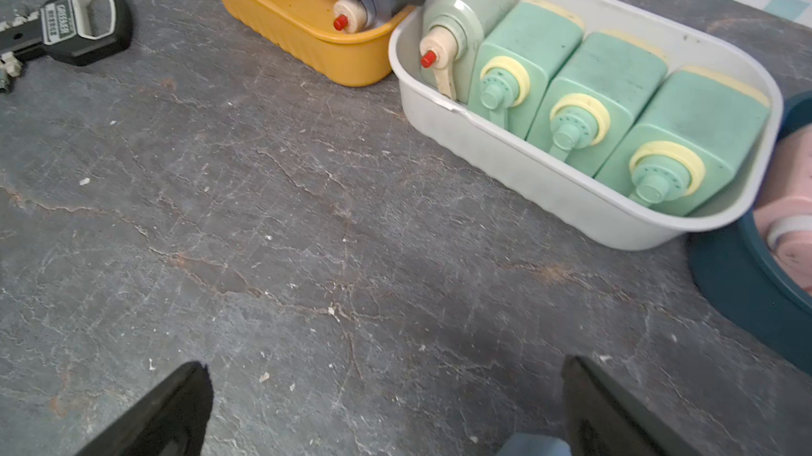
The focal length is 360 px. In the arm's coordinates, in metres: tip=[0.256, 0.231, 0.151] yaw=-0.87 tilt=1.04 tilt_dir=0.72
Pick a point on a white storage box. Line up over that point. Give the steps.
White storage box: at (623, 225)
Where the gripper would land: (392, 415)
Offset right in the picture ≈ 0.144 m
Offset up in the picture ≈ 0.092 m
Picture right, in the arm's axes = (cos(yaw), sin(yaw)) = (cos(-0.87), sin(-0.87)) = (0.645, -0.764)
Picture up, in the arm's axes = (-sin(yaw), cos(yaw)) = (0.764, 0.645)
Move = offset right × picture right + offset up × picture up = 0.144 × (0.645, -0.764) + 0.092 × (0.764, 0.645) = (0.163, -0.051) m
Target = tip + move = (0.256, 0.231) + (0.163, -0.051) = (0.419, 0.180) m
Distance to move = √(0.163² + (-0.051)²) = 0.171 m
Lined up to begin with (within 0.02 m)? 0.171 ≥ 0.02, so no
